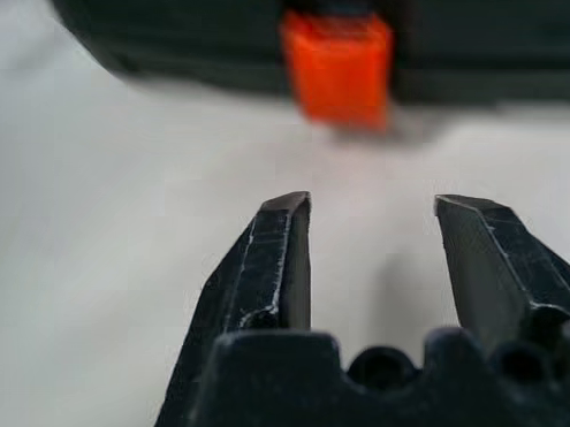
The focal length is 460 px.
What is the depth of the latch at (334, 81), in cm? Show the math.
Physical size ≈ 3.5 cm
Edge pixels: (333, 125), (338, 15)
Size in pixels = sqrt((338 - 333)^2 + (125 - 15)^2) = 110 px
Depth = focal length * physical size / size in pixels = 460 * 3.5 / 110 = 14.6 cm
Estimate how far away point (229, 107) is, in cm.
17.1
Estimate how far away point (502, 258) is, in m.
0.072
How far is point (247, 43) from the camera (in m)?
0.157
